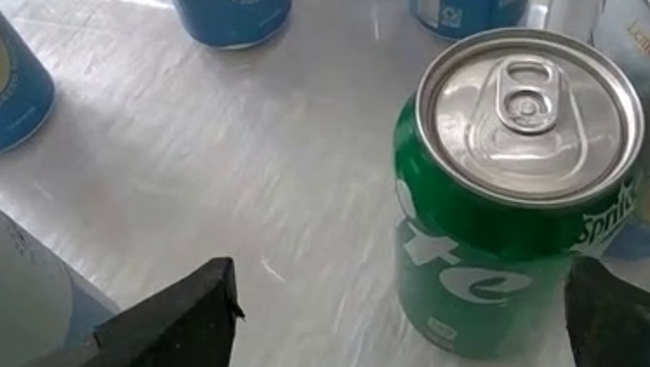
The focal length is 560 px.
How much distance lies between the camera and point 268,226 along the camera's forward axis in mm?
274

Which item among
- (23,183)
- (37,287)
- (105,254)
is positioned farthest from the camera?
(23,183)

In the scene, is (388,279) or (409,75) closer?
(388,279)

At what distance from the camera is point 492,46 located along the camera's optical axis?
0.152 meters

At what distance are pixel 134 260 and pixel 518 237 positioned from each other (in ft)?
0.647

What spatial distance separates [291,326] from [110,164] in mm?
135

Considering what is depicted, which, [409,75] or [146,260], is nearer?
[146,260]

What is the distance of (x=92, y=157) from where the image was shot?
0.307 meters

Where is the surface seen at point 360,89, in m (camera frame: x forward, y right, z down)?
(0.310, 0.020, -0.051)

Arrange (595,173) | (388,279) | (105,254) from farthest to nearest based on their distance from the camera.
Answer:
1. (105,254)
2. (388,279)
3. (595,173)

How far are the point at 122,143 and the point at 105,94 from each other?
39mm

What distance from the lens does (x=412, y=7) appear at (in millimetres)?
317

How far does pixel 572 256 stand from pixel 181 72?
0.256 m

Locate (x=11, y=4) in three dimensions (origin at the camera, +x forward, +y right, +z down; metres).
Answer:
(0.380, -0.206, -0.118)

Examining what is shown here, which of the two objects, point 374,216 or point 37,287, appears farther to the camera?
point 374,216

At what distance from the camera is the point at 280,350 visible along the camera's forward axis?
9.55 inches

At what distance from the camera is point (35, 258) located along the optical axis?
184mm

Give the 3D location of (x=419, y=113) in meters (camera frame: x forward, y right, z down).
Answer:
(0.141, 0.024, -0.017)

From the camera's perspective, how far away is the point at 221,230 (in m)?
0.276

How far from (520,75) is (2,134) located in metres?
0.266

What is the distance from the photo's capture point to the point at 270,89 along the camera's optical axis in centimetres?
31.8

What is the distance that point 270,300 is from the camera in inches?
10.03

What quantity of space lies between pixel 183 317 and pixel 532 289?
4.25 inches
